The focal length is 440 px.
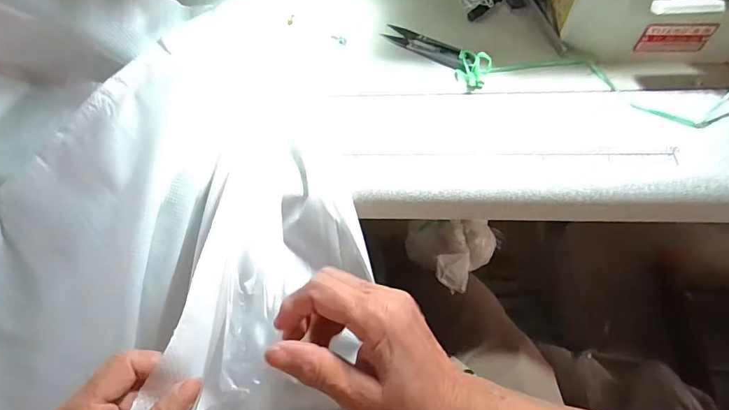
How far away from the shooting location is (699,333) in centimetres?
82.9

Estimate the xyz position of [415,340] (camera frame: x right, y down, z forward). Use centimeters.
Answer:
(2.6, 7.1, 22.8)

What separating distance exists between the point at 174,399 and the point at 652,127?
396mm

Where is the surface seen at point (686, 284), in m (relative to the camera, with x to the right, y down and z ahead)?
(0.592, 0.148, 0.846)

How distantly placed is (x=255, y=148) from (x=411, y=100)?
0.478 ft

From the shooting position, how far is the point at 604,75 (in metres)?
0.394

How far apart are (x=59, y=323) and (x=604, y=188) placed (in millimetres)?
449

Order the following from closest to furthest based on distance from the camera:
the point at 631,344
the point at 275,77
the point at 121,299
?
the point at 121,299, the point at 275,77, the point at 631,344

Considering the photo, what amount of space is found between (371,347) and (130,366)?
0.138m

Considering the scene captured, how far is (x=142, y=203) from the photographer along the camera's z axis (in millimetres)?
337

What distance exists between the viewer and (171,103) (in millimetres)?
341

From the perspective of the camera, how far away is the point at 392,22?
1.435 ft

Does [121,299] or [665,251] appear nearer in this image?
[121,299]

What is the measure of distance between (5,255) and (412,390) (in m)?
0.350

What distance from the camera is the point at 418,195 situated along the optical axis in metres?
0.355

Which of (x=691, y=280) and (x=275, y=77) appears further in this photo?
(x=691, y=280)

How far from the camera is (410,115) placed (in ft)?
1.284

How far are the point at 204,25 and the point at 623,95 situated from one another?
1.171 ft

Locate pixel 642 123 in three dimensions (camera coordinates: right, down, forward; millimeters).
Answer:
(219, -64, 365)

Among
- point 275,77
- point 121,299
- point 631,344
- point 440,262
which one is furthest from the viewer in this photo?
point 631,344

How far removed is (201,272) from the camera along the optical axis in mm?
274

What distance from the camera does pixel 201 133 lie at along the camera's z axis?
0.343 m

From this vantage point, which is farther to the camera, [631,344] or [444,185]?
[631,344]
